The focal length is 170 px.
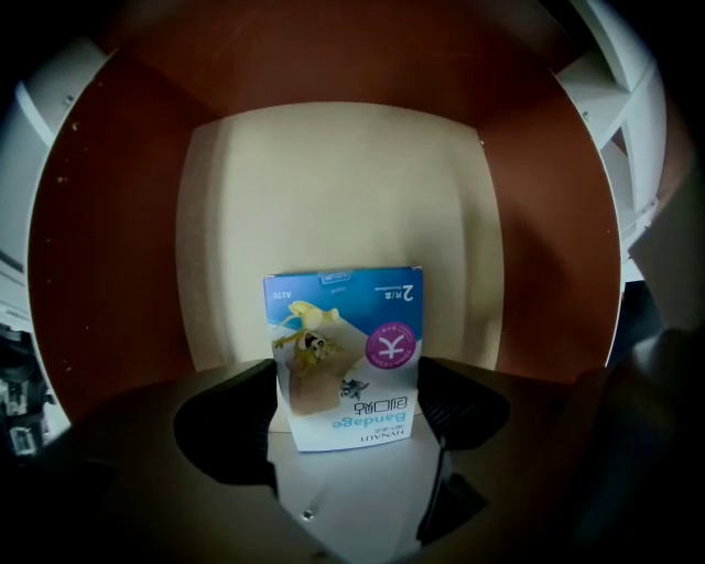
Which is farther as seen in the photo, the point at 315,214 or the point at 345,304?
the point at 315,214

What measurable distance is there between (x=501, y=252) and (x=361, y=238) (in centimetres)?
14.0

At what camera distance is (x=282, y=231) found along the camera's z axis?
0.111 metres

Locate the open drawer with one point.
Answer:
(110, 275)

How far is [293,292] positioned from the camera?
7.9cm

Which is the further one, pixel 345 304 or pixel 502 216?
pixel 502 216

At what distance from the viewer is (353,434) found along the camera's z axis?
85mm

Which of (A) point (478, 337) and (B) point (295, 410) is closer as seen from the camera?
(B) point (295, 410)

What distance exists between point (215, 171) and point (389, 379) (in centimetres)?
20.3

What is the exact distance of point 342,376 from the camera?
8.3 centimetres

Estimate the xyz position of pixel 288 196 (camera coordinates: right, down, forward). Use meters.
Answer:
(-0.047, -0.062, 0.111)

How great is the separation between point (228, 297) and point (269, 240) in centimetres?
5.2

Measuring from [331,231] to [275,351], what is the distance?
8.4 centimetres

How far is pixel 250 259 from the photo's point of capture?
10.8 cm

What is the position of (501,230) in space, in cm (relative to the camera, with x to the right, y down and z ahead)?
(14.7, -4.8, 12.8)

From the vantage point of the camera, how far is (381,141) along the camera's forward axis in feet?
0.386

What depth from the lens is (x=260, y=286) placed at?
0.358ft

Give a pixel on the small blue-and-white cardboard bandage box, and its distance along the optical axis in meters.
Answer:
[344, 353], 0.082 meters

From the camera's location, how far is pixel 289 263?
0.366 ft
